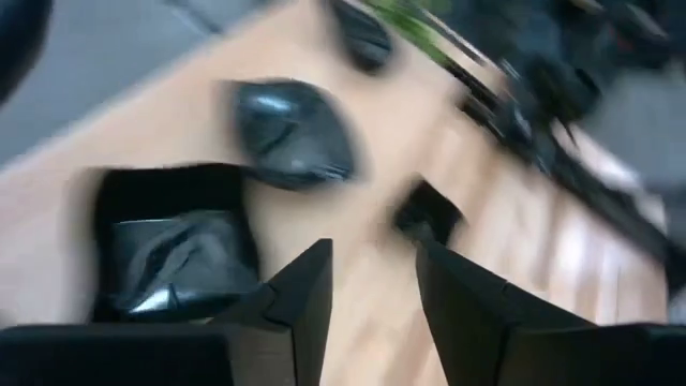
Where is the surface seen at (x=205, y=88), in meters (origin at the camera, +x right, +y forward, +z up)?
(-0.104, 0.257, 0.080)

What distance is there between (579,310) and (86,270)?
59.3cm

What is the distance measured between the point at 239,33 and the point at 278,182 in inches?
6.00

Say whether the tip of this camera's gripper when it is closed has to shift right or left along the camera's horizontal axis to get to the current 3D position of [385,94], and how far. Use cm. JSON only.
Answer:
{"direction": "right", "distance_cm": 2.8}

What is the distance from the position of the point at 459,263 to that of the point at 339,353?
31.0 centimetres

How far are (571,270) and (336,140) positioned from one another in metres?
0.480

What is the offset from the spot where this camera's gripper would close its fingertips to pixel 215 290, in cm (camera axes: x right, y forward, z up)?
(-7.6, 6.8, -2.9)

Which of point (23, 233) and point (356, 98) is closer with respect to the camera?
point (23, 233)

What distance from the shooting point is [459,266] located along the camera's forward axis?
0.083m

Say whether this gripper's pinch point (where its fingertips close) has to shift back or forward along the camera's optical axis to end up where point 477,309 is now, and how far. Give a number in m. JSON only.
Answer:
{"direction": "back", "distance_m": 0.042}

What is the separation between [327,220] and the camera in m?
0.249

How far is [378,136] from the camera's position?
30.1 cm

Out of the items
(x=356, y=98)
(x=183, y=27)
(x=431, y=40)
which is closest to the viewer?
(x=356, y=98)

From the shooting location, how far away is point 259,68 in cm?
28.4

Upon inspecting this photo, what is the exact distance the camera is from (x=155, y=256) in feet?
0.565

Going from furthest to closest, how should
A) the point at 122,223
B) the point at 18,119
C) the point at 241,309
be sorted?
the point at 18,119
the point at 122,223
the point at 241,309

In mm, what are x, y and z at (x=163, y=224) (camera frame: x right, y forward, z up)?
(-94, 180, -15)

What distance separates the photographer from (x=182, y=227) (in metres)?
0.185

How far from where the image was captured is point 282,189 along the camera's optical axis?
246mm

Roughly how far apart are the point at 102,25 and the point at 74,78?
26.1 centimetres

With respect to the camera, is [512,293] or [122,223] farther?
[122,223]

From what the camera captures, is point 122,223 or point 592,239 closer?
point 122,223

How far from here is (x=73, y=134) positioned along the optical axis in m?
0.209

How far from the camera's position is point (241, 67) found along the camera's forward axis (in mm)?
278

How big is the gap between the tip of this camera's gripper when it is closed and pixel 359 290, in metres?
0.299

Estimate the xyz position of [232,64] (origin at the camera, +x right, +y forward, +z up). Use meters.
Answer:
(-0.090, 0.275, 0.105)

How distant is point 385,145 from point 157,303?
0.682 ft
